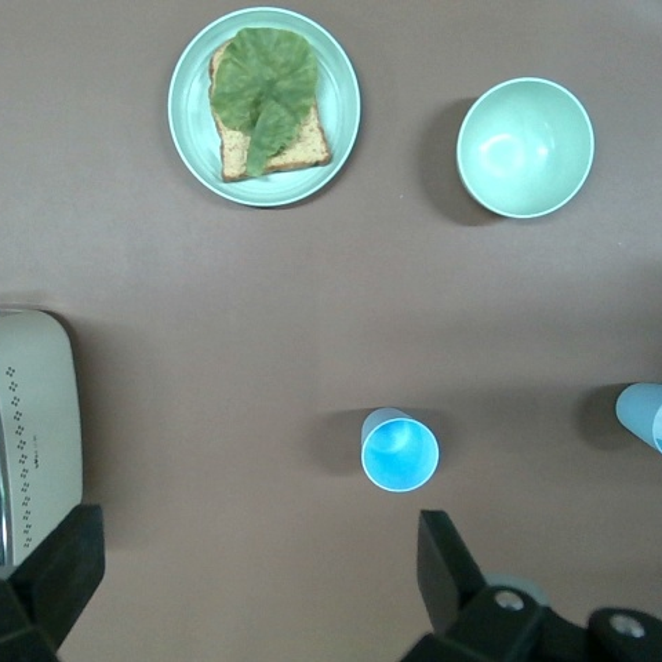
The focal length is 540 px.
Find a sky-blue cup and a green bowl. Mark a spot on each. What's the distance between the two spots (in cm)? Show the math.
Sky-blue cup: pixel (399, 448), depth ~ 59.3 cm
Green bowl: pixel (526, 145), depth ~ 56.3 cm
Gap in the image plane ~ 35.2 cm
Depth gap = 59.3 - 56.3 = 3.0 cm
Straight-line distance = sqrt(gap in the image plane**2 + depth gap**2) = sqrt(35.2**2 + 3.0**2) = 35.3 cm
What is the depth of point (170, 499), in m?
0.629
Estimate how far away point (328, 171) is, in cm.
56.6
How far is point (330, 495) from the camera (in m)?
0.627
